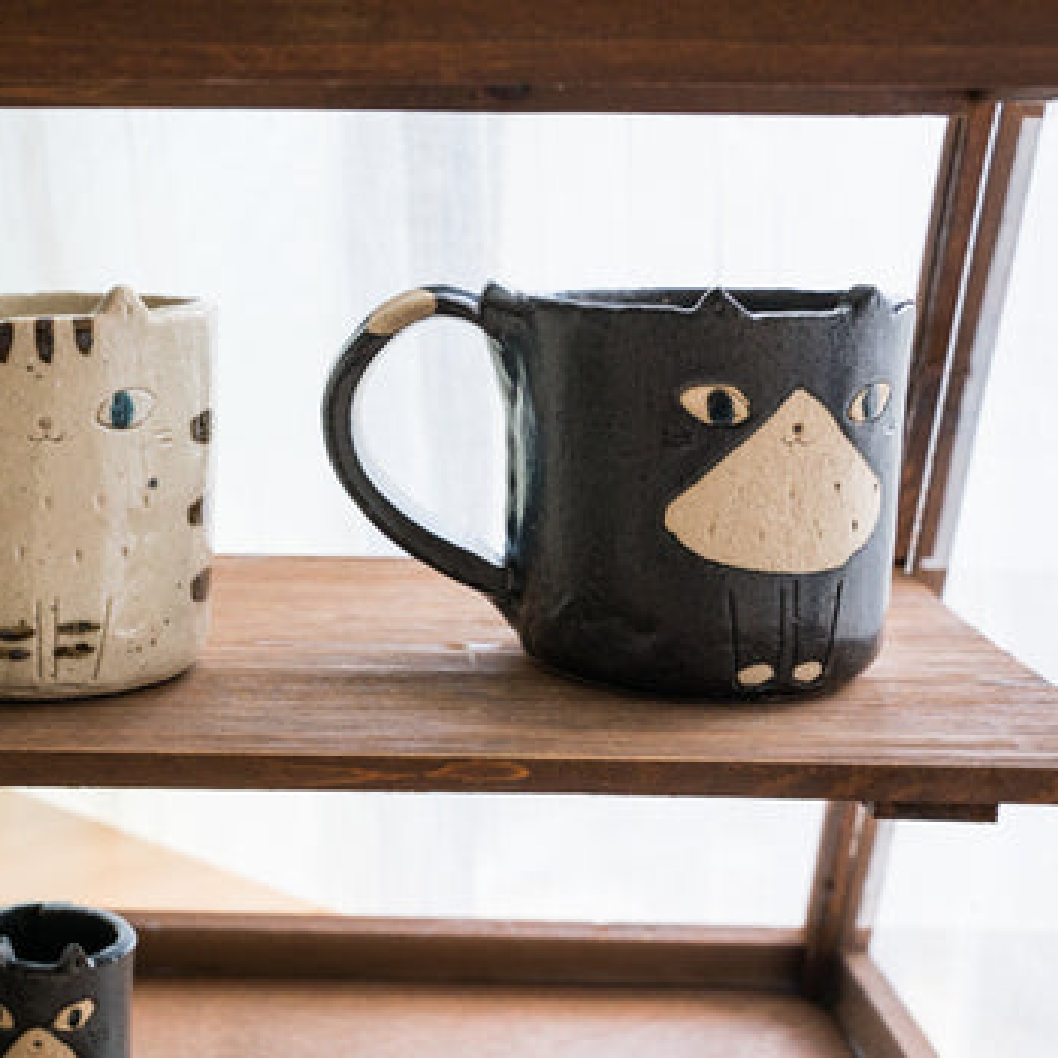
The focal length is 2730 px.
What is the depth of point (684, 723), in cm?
56.6
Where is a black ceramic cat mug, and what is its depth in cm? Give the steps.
Pixel: (675, 479)
Edges: (324, 400), (893, 527)
Span in the image = sqrt((893 - 324)**2 + (527 - 400)**2) = 583 px
Actual span ~ 12.0 cm
Depth = focal length * actual span / span in the image = 2730 * 12.0 / 583 = 56.2 cm
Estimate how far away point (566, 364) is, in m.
0.561
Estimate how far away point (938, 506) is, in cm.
67.7
